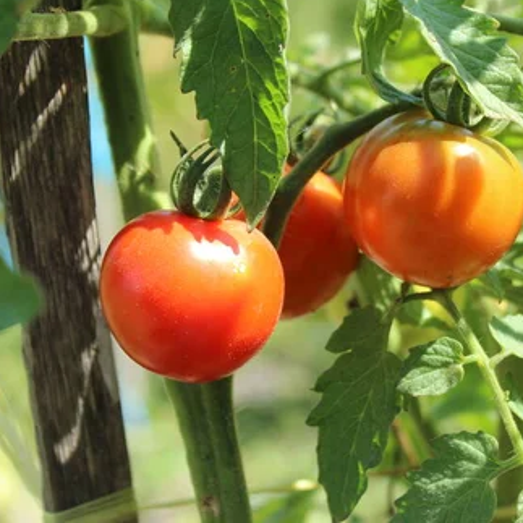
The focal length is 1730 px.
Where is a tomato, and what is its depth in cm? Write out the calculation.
Position in the image: (191, 293)
Edges: (101, 274), (279, 313)
Span in pixels = sqrt((279 - 101)^2 + (313 - 274)^2) = 182 px
Actual span ≈ 6.0 cm
Distance from the camera = focal length * actual span / span in pixels = 1730 * 6.0 / 182 = 57.0 cm
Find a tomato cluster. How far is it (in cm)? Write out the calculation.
Position in the image: (256, 285)
Edges: (110, 324), (518, 169)
Span in pixels = sqrt((518 - 110)^2 + (324 - 169)^2) = 436 px
Actual span ≈ 14.5 cm
Distance from the camera = focal length * actual span / span in pixels = 1730 * 14.5 / 436 = 57.5 cm
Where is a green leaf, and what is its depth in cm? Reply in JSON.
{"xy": [238, 51], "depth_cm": 53.9}
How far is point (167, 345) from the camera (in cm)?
56.3
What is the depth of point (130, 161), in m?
0.610
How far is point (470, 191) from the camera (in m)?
0.574
